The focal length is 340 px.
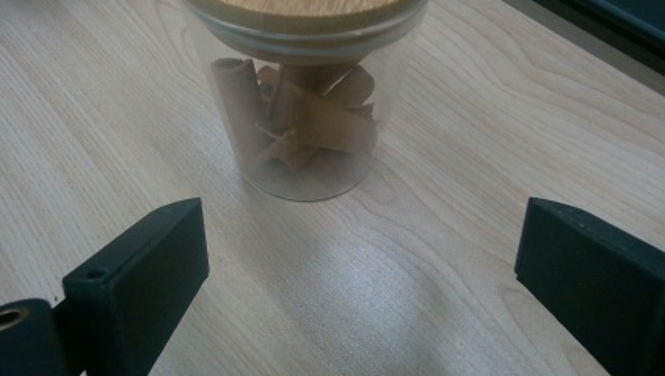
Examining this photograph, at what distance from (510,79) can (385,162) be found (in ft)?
0.288

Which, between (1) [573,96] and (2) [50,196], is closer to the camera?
(2) [50,196]

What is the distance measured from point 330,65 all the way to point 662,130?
7.45 inches

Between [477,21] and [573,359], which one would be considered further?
[477,21]

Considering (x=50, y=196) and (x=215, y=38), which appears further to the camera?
(x=50, y=196)

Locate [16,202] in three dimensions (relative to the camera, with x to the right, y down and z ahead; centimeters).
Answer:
(-12.5, 0.6, 13.5)

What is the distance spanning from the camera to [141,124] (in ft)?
0.504

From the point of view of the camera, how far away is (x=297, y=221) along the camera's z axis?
13.8 cm

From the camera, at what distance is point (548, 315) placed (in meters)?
0.127

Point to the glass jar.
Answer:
(303, 101)

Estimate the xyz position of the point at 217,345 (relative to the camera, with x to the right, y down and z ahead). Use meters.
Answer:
(-0.039, 0.054, 0.117)

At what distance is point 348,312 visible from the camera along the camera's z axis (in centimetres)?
12.3

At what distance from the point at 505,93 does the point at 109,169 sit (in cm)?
19.0

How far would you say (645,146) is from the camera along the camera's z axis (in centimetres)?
16.4

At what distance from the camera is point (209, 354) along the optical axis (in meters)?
0.115

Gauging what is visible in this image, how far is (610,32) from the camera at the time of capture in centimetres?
18.7

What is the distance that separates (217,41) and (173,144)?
0.090 m

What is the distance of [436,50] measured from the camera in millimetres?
185
